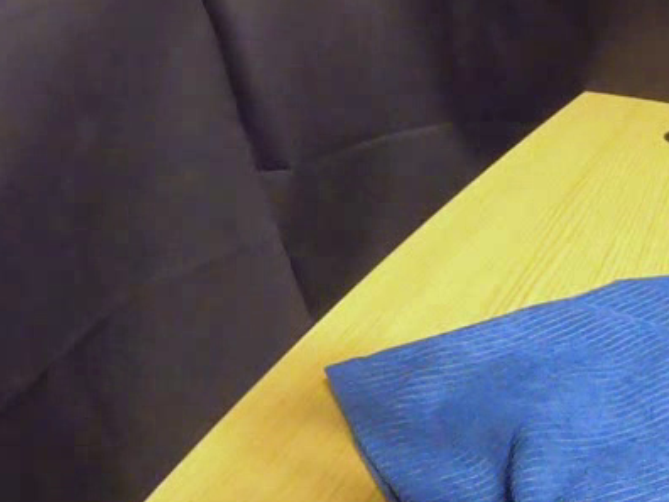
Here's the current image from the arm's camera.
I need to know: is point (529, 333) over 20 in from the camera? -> No.
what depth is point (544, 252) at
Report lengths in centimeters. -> Roughly 28.9 cm.
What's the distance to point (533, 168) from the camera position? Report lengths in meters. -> Roughly 0.403 m.
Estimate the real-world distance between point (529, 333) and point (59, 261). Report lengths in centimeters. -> Roughly 40.6 cm.
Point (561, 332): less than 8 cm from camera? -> No.
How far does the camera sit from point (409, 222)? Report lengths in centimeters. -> Roughly 73.4 cm.
